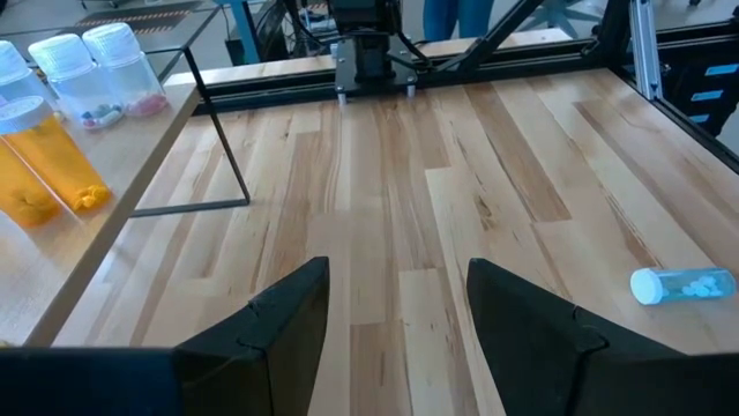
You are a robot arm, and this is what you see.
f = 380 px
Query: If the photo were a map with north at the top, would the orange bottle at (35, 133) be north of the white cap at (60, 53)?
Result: No.
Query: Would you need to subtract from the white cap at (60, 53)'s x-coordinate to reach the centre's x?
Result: No.
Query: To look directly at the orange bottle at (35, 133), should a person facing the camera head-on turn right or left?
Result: Right.
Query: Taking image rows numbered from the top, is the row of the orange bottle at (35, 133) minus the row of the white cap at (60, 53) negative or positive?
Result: Positive.
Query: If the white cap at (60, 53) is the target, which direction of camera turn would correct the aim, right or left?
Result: Left.
